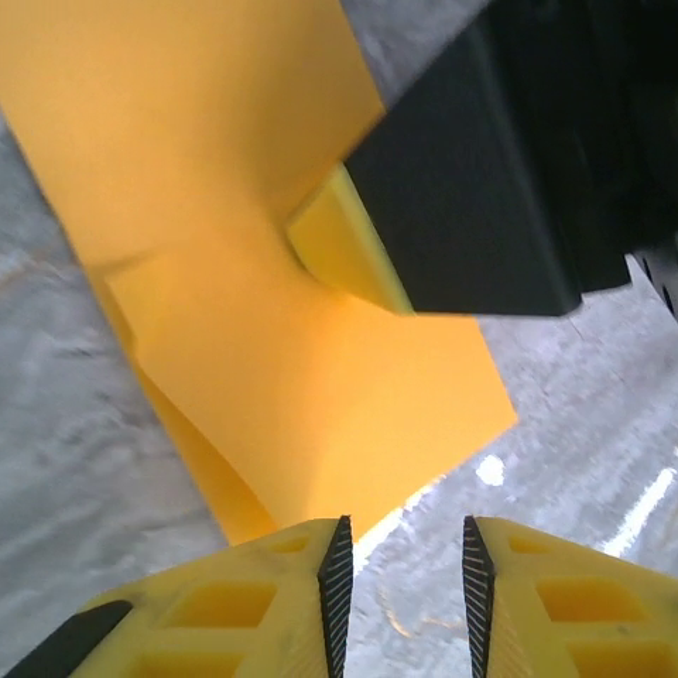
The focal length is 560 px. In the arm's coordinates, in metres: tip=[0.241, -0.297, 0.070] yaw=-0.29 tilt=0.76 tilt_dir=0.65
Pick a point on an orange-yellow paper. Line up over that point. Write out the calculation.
Orange-yellow paper: pixel (177, 126)
Where the gripper would land: (299, 505)
Gap right in the picture ≈ -0.034 m
Gap up in the picture ≈ 0.093 m
Picture right, in the arm's axes = (cos(yaw), sin(yaw)) = (cos(-0.29), sin(-0.29)) = (0.958, -0.286)
Picture up, in the arm's axes = (-sin(yaw), cos(yaw)) = (0.286, 0.958)
Move = gap right × picture right + gap up × picture up = -0.034 × (0.958, -0.286) + 0.093 × (0.286, 0.958) = (-0.006, 0.099) m
New position = tip + move = (0.241, -0.297) + (-0.006, 0.099) = (0.235, -0.198) m
Length of the move = √((-0.006)² + 0.099²) = 0.099 m
Lined up before moving (within 0.02 m)? 0.099 ≥ 0.02, so no
